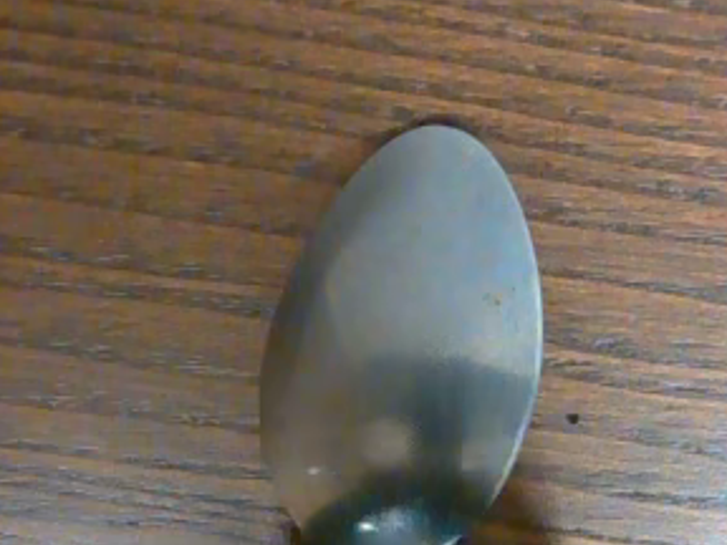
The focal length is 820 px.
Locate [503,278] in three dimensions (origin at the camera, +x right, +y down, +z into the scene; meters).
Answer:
(0.015, 0.001, 0.087)

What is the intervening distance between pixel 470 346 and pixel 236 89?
3.7 centimetres

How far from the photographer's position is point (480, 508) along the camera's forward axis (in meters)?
0.09

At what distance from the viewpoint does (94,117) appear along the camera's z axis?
0.09 metres

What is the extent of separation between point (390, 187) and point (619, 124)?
25 millimetres

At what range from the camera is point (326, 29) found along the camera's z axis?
0.286 feet

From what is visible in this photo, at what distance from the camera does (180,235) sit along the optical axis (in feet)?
0.30

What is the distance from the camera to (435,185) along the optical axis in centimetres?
8.6

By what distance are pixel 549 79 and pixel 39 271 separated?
60 millimetres

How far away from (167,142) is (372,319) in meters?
0.03

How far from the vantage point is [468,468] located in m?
0.09

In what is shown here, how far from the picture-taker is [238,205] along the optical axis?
0.09 metres

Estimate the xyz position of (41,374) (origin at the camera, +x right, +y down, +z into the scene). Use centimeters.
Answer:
(-3.7, 1.2, 9.8)

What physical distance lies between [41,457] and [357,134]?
54 millimetres

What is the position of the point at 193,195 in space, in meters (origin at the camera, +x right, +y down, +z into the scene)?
(-0.018, -0.008, 0.092)

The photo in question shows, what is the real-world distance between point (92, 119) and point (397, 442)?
48mm

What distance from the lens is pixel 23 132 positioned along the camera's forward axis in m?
0.09

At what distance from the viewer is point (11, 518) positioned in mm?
101
